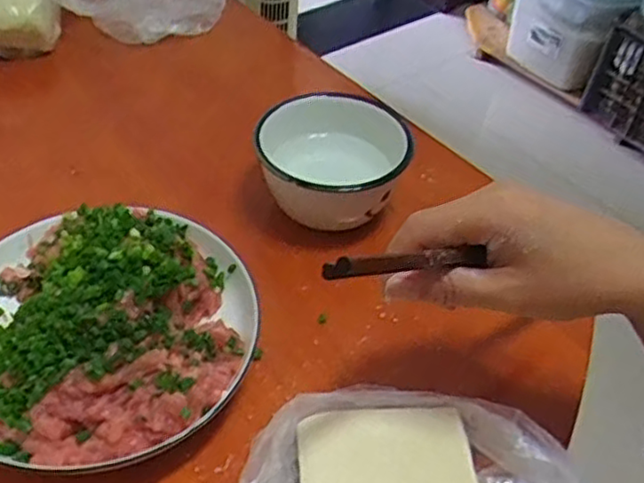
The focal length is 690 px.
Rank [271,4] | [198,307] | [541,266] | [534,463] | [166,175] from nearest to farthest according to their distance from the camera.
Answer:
[541,266], [534,463], [198,307], [166,175], [271,4]

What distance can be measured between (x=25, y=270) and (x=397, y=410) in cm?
26.3

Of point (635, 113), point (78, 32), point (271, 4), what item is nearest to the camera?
point (78, 32)

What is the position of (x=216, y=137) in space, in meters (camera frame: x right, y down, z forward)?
(-0.092, -0.091, 0.595)

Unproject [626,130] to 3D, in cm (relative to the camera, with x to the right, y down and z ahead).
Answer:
(96.1, -35.2, 221.8)

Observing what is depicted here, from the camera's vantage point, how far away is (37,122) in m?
0.63

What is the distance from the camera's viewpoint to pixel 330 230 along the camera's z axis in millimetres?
523

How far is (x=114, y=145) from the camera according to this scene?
603 millimetres

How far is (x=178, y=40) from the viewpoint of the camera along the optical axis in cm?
74.4

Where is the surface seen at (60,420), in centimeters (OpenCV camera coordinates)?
(-13.7, 9.4, 35.4)

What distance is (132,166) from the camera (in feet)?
1.91

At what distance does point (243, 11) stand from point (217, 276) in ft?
1.54

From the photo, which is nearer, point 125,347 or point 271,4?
point 125,347

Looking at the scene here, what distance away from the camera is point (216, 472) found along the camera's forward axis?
385mm

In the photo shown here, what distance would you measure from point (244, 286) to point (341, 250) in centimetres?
10.6

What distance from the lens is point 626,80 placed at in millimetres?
2120

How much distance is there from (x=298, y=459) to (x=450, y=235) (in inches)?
5.95

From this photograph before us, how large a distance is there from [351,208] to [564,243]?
21.5 centimetres

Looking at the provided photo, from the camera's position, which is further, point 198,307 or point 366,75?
point 366,75

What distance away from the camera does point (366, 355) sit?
0.45 metres

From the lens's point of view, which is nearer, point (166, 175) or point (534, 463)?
point (534, 463)

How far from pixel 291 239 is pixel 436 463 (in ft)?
0.70

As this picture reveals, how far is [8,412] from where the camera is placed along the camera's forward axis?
0.36m
